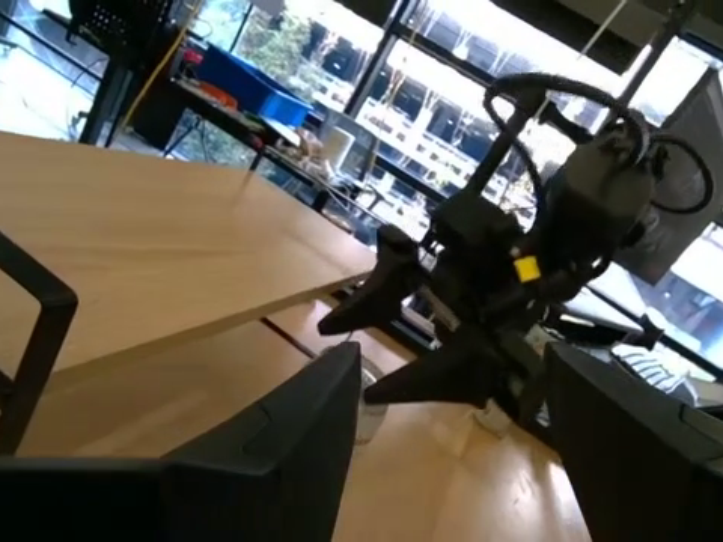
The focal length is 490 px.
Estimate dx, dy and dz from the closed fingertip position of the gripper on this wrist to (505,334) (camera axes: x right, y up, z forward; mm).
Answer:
(67, -19, 181)

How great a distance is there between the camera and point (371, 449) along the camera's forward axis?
0.471 m

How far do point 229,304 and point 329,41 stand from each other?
365.6 cm

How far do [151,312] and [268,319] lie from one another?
0.373 m

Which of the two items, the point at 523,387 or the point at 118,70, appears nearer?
the point at 523,387

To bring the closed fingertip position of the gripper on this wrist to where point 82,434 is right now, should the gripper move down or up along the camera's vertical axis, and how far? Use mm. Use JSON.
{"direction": "down", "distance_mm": 87}

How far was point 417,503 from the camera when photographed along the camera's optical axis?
43.4cm

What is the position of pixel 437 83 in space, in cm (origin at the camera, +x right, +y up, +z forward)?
(54.1, 132.7, 342.2)

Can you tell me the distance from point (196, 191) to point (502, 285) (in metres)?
0.252

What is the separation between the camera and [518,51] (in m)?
3.288

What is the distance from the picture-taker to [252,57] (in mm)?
3640

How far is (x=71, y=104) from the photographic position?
3.556 meters

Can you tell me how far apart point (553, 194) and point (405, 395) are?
166 millimetres

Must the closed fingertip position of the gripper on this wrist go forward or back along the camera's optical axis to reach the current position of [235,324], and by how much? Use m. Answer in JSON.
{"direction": "forward", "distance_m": 0.164}

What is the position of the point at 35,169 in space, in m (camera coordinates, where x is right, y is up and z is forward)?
(-0.184, 0.058, 0.292)

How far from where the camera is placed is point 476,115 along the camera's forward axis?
337.8 centimetres

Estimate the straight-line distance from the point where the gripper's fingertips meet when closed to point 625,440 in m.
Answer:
0.044

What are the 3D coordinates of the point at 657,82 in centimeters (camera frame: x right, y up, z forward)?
(203.2, 130.2, 317.1)

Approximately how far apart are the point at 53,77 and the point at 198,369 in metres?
4.172

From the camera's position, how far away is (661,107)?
125.14 inches

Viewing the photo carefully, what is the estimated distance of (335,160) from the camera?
94.64 inches

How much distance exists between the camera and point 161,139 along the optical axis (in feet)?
12.282

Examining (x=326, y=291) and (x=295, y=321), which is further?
(x=295, y=321)

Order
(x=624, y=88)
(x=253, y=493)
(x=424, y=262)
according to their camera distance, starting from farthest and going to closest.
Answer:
(x=624, y=88) > (x=424, y=262) > (x=253, y=493)

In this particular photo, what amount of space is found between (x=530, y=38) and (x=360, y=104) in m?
1.266

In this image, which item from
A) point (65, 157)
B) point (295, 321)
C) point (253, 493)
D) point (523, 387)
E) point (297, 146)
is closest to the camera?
point (253, 493)

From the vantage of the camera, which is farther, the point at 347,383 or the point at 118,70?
the point at 118,70
